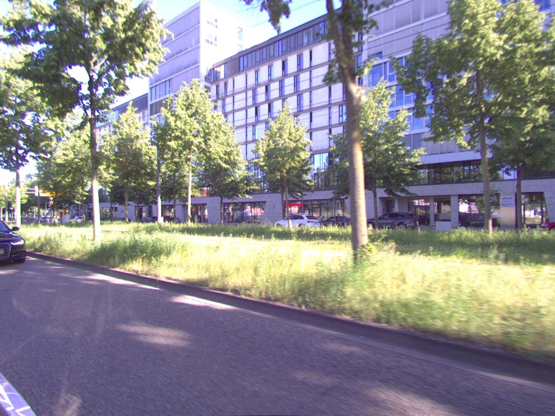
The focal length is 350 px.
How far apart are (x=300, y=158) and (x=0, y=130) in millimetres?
15724

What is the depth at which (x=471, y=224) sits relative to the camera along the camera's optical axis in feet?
46.9

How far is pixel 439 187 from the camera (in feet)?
127

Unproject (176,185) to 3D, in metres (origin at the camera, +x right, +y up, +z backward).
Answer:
(-14.33, 3.11, -48.57)

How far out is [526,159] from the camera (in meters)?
22.4

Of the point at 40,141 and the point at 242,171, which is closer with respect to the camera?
the point at 40,141

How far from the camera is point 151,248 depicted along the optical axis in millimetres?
8533

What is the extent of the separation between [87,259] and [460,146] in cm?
1653

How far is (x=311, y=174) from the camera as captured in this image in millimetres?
36652

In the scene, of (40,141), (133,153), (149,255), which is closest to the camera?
(149,255)

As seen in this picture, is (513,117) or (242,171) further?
(242,171)

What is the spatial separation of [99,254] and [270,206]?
45.6 m

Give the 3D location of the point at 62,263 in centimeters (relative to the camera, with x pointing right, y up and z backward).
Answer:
(-630, -159, -1001)

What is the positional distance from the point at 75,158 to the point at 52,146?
21261mm

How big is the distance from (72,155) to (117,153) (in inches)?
366

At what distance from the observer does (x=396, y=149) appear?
27650 mm

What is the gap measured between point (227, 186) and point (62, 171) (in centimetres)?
1907

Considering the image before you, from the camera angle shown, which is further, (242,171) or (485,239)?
(242,171)

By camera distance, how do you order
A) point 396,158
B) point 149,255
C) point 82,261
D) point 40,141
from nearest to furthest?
point 149,255, point 82,261, point 40,141, point 396,158

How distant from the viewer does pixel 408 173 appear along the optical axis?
27442 mm

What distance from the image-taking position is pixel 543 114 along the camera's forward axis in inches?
799

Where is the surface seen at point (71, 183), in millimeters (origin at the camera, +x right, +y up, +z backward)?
(-23955, 2730, -39635)

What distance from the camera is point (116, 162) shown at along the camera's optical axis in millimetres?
31512
